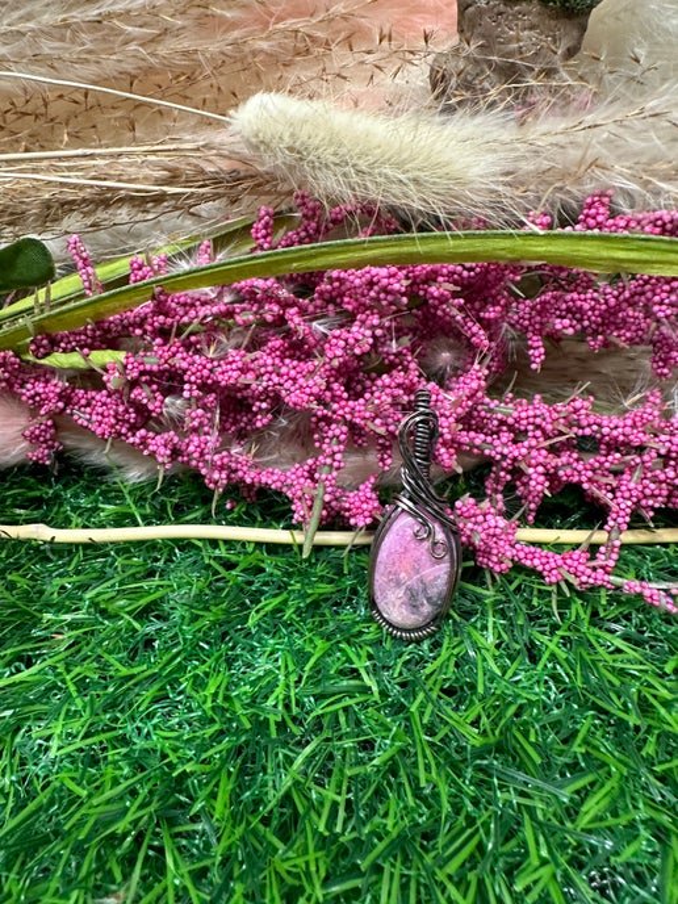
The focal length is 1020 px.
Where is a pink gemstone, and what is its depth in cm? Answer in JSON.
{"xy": [411, 572], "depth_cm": 21.2}
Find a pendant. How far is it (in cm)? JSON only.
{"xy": [414, 542], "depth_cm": 21.4}
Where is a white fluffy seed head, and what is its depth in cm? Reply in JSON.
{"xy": [383, 154], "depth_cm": 20.9}
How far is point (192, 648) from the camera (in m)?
0.217
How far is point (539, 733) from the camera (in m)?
0.197
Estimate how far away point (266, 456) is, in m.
0.242
